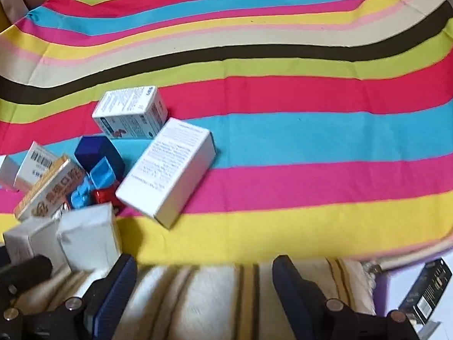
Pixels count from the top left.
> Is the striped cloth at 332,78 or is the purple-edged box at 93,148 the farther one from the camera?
striped cloth
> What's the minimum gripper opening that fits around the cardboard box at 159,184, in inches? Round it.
2
